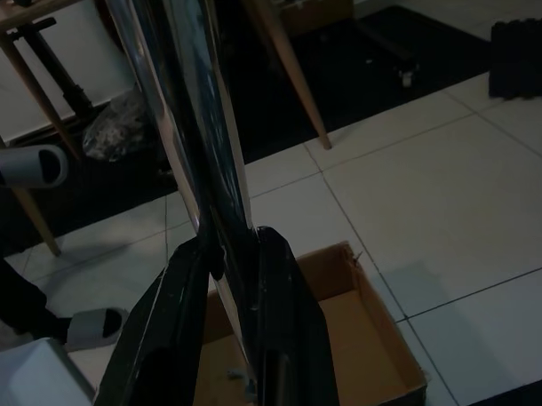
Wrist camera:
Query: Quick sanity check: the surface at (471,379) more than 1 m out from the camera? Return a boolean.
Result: false
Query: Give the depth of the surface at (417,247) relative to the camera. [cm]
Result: 82.9 cm
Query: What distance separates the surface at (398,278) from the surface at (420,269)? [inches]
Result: 2.1 in
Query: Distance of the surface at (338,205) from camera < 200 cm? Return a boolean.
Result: true
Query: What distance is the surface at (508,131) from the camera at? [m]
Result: 1.015 m
